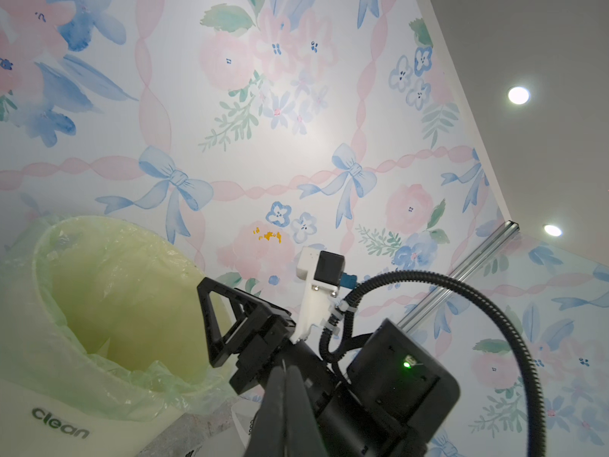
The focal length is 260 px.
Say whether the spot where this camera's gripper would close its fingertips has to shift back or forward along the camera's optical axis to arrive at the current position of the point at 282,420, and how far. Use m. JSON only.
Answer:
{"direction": "back", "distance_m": 0.025}

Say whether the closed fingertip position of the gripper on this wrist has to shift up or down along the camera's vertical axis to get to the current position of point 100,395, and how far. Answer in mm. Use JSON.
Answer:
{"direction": "down", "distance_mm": 70}

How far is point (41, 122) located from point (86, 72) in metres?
0.105

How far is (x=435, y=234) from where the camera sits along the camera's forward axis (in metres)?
0.785

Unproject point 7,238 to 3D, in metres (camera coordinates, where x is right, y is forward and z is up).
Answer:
(-0.532, 0.416, -0.017)

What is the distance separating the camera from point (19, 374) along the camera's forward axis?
18.6cm

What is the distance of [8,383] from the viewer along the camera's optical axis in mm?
192

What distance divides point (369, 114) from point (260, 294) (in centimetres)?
48.1

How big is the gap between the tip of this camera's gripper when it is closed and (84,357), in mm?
198

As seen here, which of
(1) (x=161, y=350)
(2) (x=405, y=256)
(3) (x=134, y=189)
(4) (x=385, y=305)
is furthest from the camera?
(4) (x=385, y=305)

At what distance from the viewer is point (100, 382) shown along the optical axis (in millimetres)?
187

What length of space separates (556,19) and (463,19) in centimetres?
15.1

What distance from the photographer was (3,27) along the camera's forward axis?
1.087ft

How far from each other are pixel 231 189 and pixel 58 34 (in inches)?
13.16

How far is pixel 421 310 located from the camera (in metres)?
0.863

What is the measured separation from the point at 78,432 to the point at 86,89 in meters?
0.446

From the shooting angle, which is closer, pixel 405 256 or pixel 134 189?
pixel 134 189

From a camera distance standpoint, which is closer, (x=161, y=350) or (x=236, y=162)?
(x=161, y=350)

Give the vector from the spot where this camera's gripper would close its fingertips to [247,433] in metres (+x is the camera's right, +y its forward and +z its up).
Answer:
(-0.091, 0.326, -0.272)

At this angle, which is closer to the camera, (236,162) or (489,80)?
(236,162)

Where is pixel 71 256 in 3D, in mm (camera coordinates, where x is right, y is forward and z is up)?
(-298, 304, -34)

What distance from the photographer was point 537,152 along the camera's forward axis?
1.993ft

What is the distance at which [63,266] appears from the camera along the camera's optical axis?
0.296 m

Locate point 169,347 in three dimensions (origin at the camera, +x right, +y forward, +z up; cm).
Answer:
(-23.5, 42.5, -19.5)

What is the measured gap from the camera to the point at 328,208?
25.07 inches

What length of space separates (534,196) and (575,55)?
356 mm

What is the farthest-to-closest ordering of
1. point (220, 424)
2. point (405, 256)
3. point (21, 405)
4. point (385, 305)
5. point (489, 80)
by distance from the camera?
point (385, 305) → point (405, 256) → point (220, 424) → point (489, 80) → point (21, 405)
